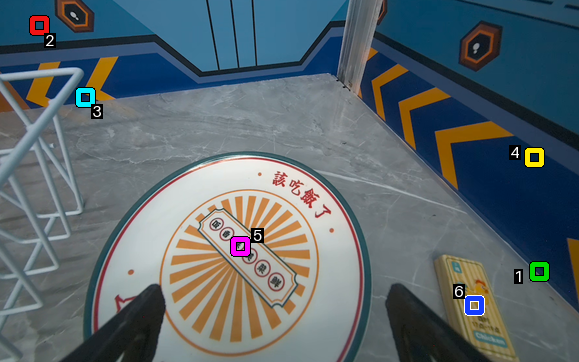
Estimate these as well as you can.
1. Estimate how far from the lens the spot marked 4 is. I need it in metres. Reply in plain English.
Its depth is about 0.231 meters.
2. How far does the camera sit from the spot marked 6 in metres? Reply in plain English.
0.165 meters, roughly.
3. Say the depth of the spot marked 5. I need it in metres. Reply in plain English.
It's roughly 0.166 meters from the lens.
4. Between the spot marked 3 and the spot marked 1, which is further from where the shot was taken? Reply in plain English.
The spot marked 3 is more distant.
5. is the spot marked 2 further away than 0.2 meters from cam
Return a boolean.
True
